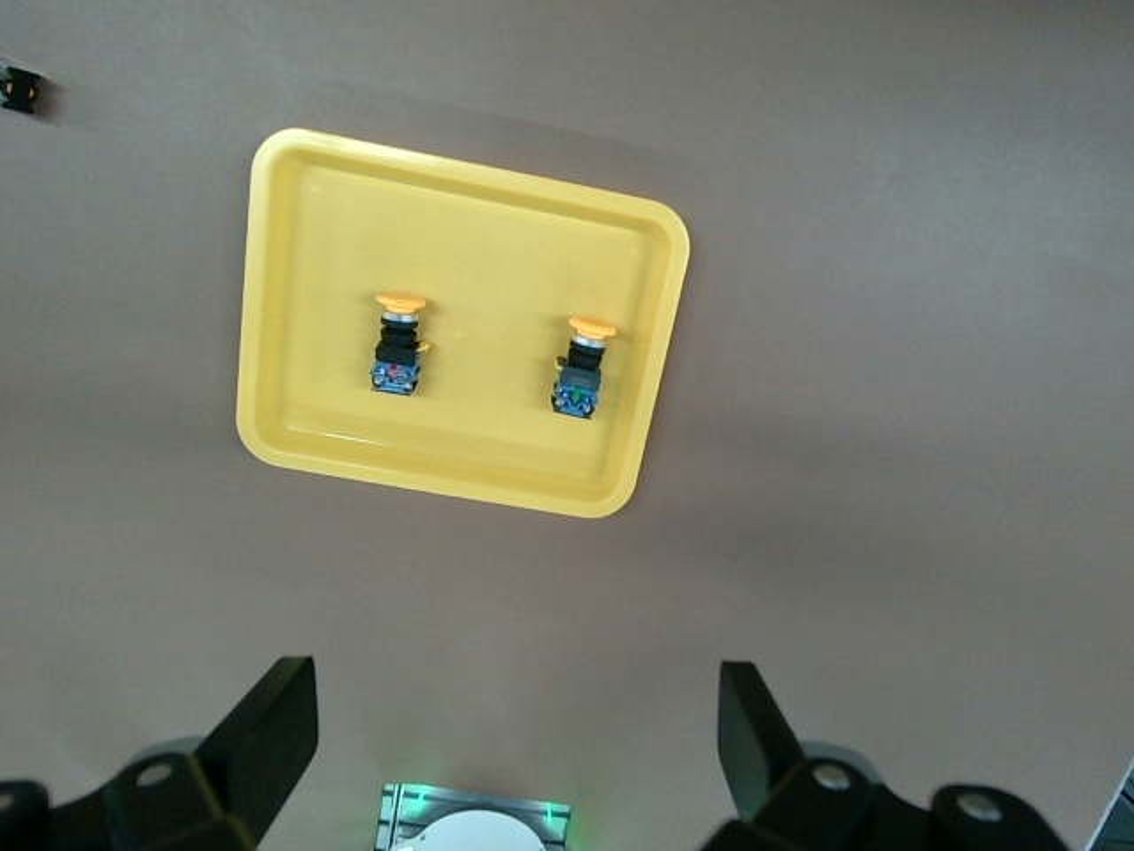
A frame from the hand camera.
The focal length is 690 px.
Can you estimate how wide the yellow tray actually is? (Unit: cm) 33.5 centimeters
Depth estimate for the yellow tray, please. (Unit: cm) 55.2 centimeters
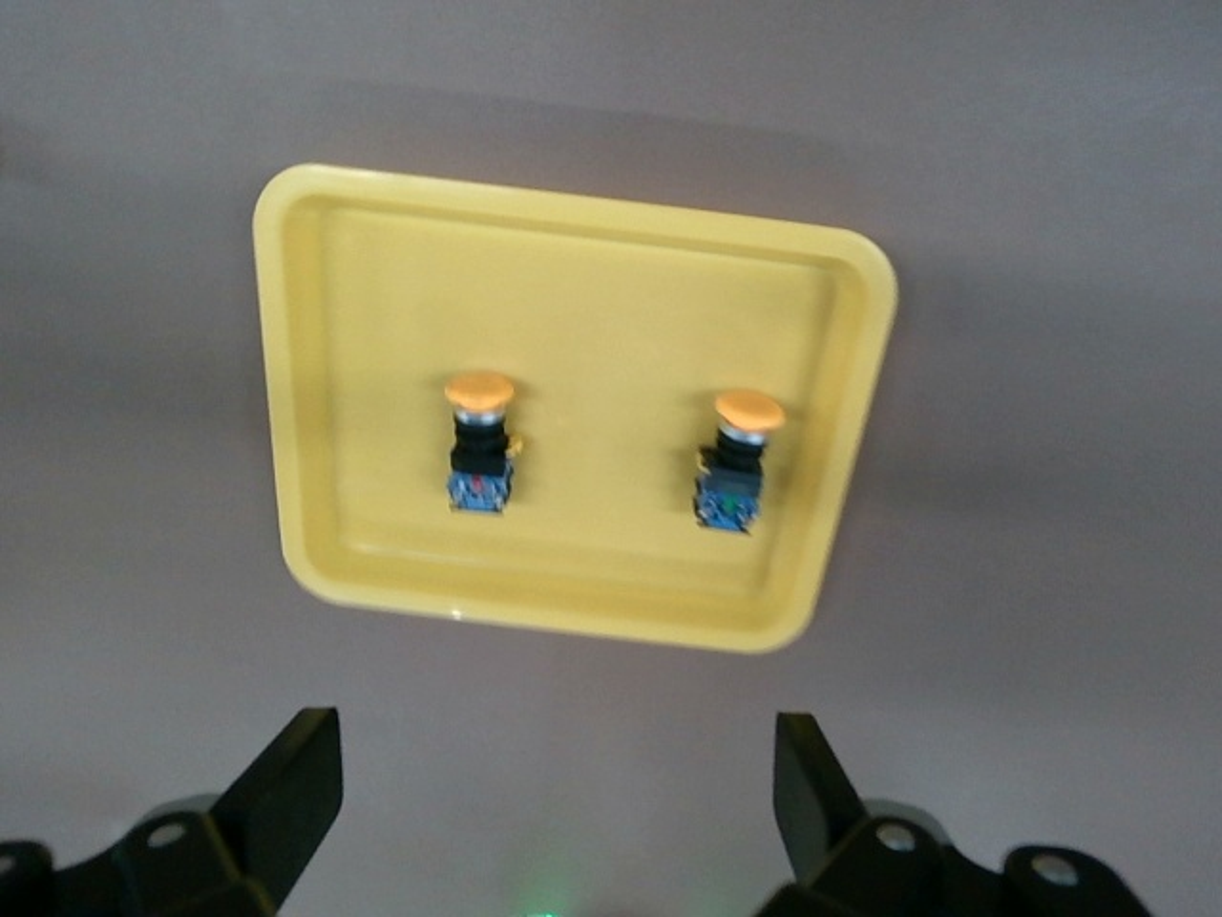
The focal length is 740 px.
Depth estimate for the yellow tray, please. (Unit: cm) 41.7 centimeters
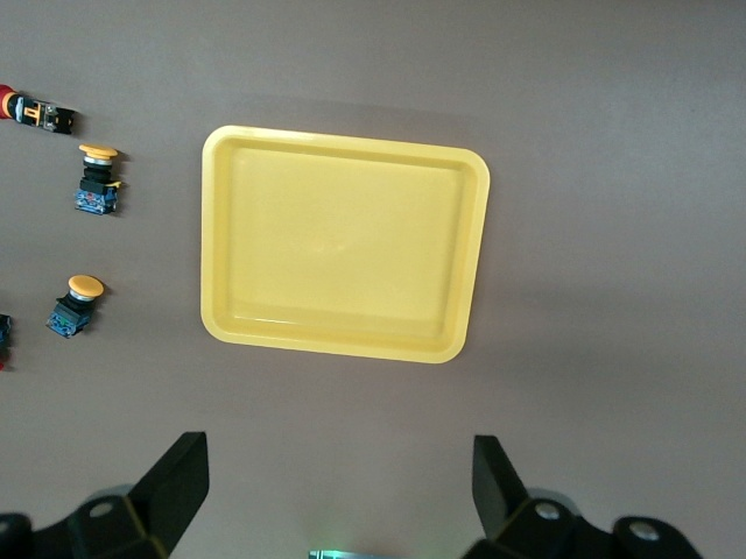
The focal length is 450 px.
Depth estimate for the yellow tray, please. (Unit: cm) 56.6 centimeters
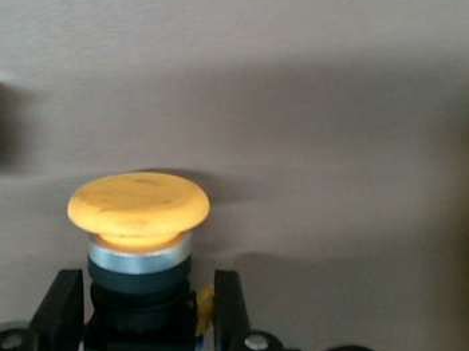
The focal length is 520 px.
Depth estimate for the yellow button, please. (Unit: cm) 14.0 centimeters
